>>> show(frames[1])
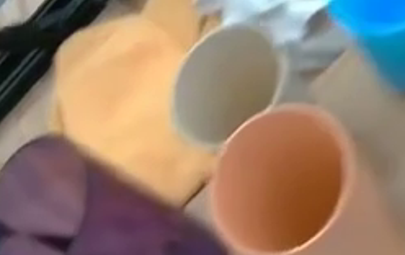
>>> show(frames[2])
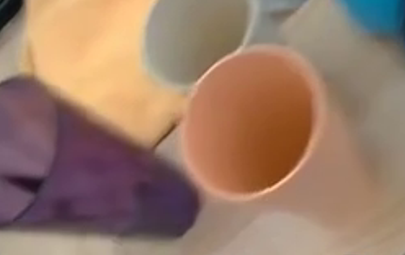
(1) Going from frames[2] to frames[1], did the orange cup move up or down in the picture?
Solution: down
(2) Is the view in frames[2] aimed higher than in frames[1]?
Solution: no
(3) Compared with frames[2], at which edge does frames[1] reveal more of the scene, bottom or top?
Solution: top
